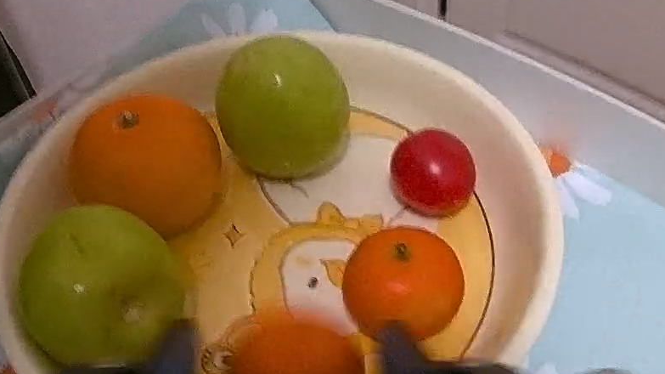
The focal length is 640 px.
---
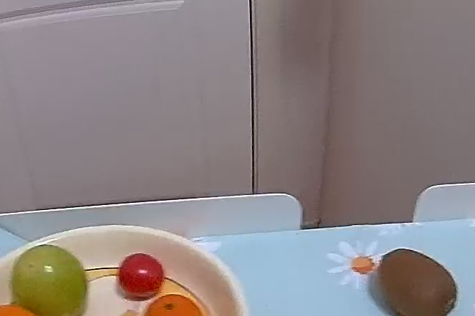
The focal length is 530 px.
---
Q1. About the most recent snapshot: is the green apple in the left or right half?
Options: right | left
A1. left

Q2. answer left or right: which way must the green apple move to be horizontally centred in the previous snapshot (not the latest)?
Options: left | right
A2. right

